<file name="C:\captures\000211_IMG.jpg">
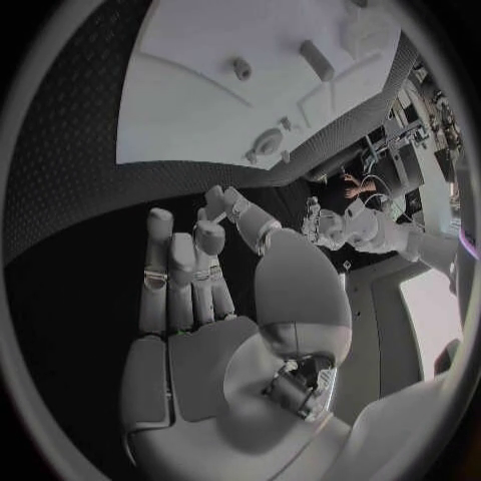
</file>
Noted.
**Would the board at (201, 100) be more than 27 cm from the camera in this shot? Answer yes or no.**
No

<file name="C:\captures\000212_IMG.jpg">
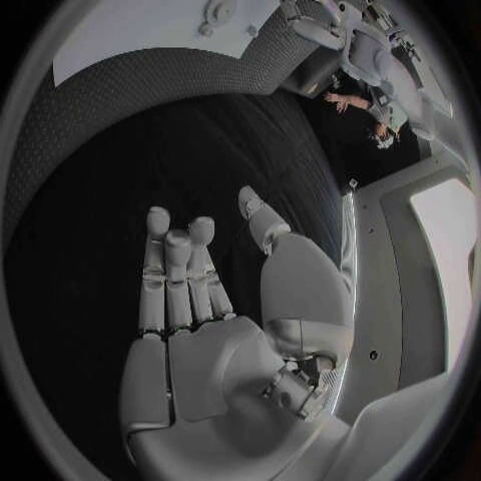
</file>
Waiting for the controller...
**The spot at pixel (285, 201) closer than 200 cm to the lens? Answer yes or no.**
Yes

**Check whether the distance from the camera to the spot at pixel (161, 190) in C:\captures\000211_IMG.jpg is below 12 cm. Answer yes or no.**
No

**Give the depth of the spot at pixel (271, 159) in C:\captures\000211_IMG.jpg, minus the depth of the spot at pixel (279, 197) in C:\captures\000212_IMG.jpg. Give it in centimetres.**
-70.4 cm

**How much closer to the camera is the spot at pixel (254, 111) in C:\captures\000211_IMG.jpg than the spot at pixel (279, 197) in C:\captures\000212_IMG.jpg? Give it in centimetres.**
87.9 cm

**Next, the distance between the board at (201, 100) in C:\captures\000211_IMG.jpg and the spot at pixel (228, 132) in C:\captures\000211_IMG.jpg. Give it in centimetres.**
~7.5 cm

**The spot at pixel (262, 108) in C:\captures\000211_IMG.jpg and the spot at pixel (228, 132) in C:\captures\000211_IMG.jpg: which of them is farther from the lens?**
The spot at pixel (228, 132) in C:\captures\000211_IMG.jpg

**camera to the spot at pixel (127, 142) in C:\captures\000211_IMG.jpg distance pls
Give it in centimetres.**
~10.3 cm

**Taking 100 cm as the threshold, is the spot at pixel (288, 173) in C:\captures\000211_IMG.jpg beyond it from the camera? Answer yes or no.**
No

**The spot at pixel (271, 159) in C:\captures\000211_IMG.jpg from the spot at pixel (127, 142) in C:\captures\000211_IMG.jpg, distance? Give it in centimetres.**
~32.4 cm

